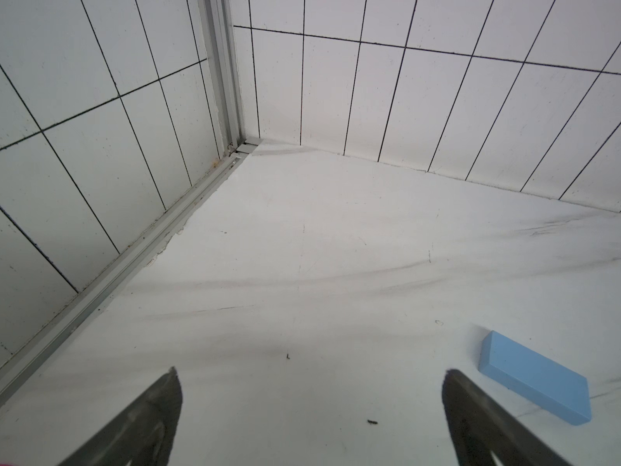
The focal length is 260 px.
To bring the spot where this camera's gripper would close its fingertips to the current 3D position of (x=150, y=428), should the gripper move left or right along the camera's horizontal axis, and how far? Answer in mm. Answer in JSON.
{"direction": "left", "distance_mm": 44}

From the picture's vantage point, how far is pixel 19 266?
0.220 metres

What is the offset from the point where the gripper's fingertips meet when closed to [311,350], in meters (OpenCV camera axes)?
(0.005, 0.032, 0.100)

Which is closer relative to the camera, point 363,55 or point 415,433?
point 415,433

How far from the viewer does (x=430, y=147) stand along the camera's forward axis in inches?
16.22

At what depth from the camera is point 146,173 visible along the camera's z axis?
12.65 inches

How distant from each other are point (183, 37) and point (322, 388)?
0.421m

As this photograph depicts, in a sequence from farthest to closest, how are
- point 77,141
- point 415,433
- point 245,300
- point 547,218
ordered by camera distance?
point 547,218
point 77,141
point 245,300
point 415,433

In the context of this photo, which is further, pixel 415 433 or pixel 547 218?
pixel 547 218

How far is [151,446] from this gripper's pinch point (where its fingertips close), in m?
0.049

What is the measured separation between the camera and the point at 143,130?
12.32 inches

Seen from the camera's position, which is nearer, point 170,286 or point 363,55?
point 170,286

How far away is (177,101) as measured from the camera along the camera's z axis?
354 millimetres

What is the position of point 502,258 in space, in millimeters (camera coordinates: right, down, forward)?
(197, 24, 277)

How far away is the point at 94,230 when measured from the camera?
0.913ft

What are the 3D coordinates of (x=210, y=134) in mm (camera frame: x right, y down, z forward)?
(-166, -154, 428)

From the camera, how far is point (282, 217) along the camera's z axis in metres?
0.295

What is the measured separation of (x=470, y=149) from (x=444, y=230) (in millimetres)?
176

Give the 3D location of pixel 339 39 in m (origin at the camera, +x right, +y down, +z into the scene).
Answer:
(0.039, -0.254, 0.368)

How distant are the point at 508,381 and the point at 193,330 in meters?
0.230

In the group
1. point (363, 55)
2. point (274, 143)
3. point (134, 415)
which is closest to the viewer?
point (134, 415)

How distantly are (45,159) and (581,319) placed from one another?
0.489 meters

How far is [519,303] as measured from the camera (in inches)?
9.43

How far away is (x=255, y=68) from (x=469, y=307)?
429 millimetres

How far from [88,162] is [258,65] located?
0.927ft

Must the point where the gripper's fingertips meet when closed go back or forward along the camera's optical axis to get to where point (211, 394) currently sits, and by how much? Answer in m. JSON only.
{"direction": "forward", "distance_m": 0.075}

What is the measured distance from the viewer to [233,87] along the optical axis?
43.1 centimetres
